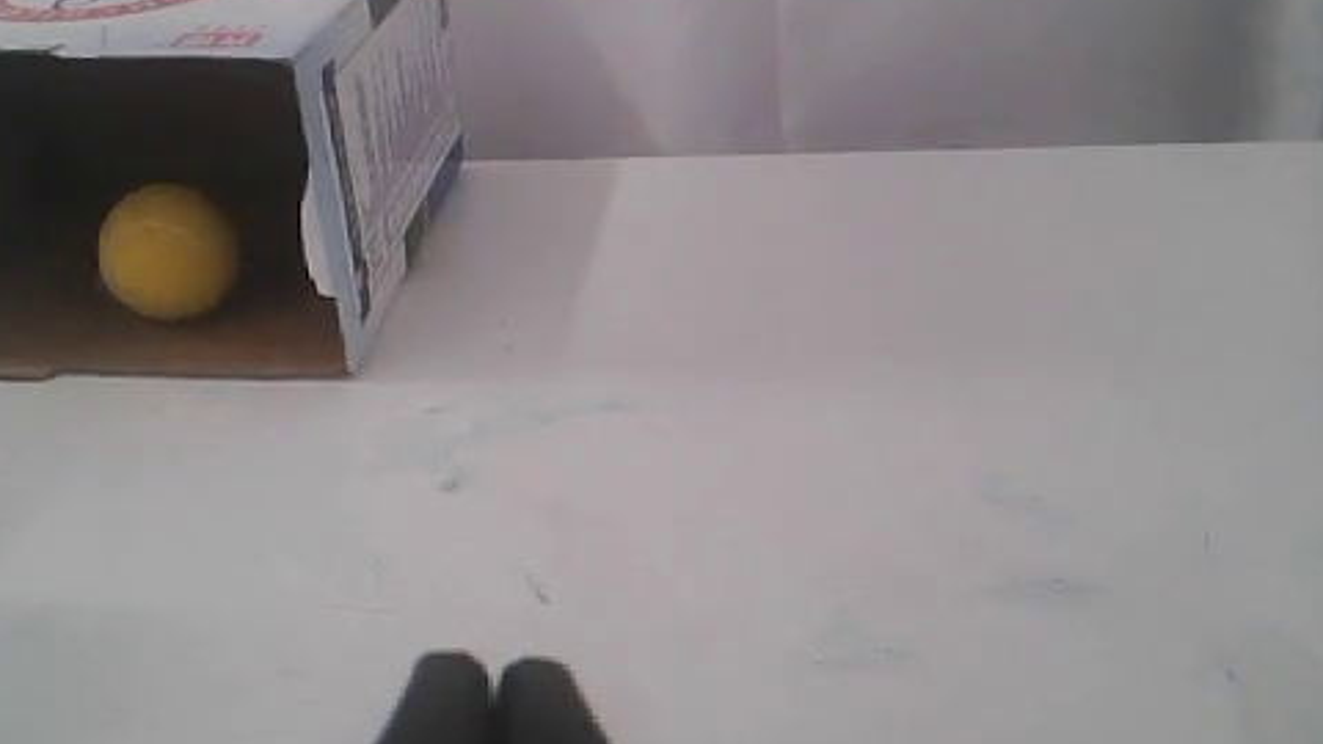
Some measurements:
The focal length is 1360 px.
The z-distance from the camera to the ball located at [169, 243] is 585 mm.
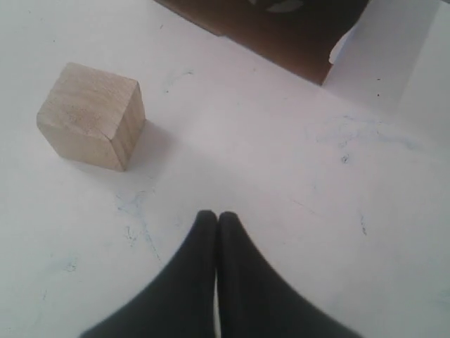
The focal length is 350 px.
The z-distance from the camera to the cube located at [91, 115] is 274 mm.
